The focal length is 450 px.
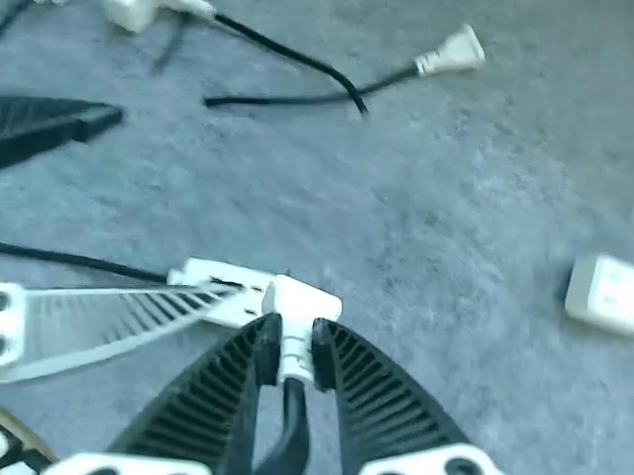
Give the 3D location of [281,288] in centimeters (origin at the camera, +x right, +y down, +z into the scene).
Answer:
(-1.5, 1.6, 14.1)

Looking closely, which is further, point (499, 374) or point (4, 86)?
point (4, 86)

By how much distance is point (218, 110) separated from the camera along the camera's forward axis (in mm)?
266

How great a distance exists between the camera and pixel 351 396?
0.10 meters

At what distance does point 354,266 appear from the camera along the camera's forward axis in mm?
243

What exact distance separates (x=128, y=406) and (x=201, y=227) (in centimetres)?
9.9

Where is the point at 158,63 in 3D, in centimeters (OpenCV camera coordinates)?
(-10.3, -10.6, 27.3)

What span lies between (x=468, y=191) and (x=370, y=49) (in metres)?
0.11

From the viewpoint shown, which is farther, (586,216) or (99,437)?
(586,216)

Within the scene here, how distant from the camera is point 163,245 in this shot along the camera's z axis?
0.25 metres

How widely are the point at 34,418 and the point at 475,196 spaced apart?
0.26 m

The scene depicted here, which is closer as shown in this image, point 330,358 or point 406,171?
point 330,358

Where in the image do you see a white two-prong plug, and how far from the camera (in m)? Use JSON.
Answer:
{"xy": [294, 307], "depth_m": 0.137}

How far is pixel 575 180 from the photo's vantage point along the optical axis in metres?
0.25

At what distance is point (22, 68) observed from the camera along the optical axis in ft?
0.90

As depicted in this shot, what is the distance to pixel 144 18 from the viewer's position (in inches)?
11.00

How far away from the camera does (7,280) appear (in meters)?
0.24

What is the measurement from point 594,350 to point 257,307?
0.17m

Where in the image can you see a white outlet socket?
(203, 277)
